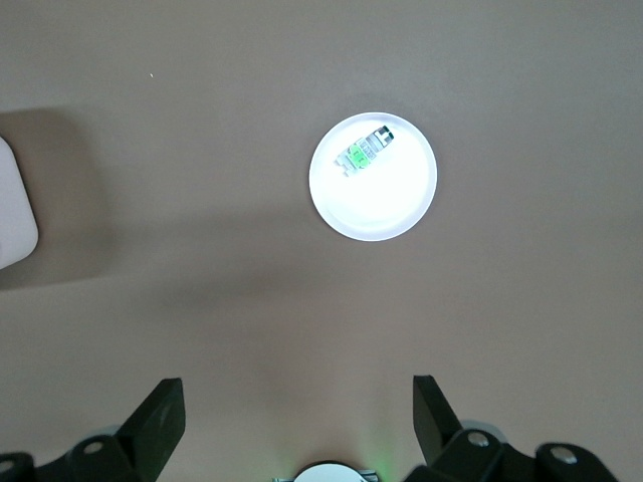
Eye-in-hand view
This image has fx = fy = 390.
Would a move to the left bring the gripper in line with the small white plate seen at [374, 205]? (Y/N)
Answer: N
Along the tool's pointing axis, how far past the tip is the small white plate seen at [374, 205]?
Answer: Around 428 mm forward.
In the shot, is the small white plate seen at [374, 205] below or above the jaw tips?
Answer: In the shot, the small white plate seen at [374, 205] is above the jaw tips.
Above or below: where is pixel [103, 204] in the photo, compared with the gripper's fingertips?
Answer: In the photo, pixel [103, 204] is above the gripper's fingertips.
